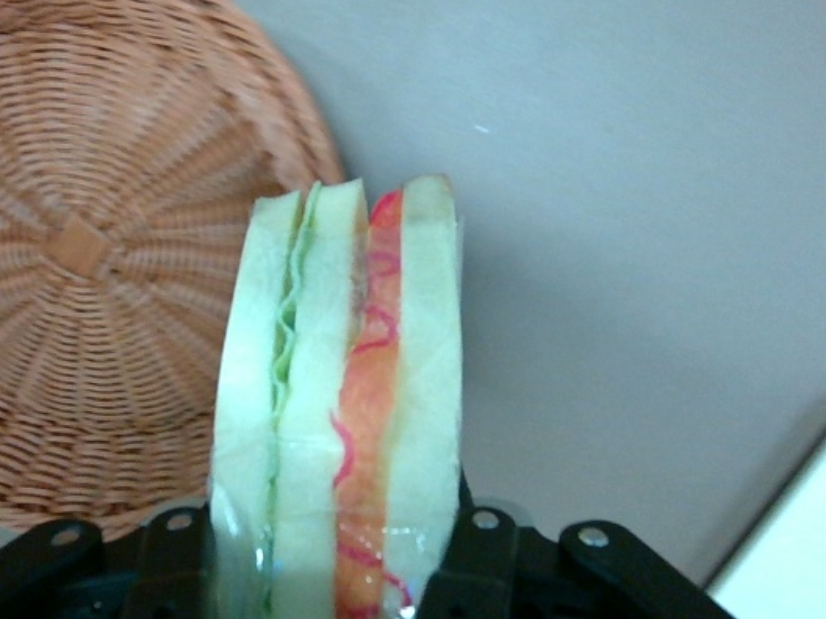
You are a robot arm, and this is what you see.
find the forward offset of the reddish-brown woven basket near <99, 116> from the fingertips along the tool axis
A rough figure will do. 15 cm
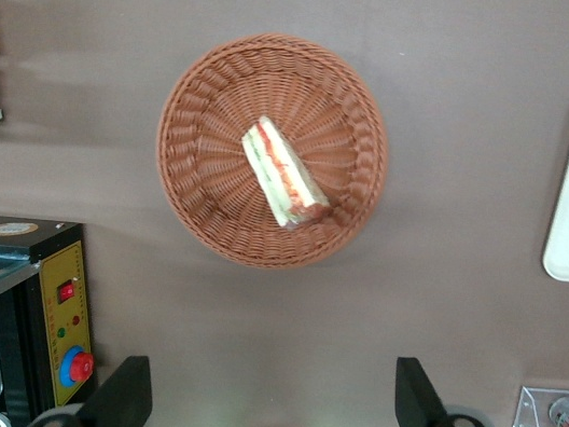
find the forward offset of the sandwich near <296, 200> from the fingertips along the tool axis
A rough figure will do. 32 cm
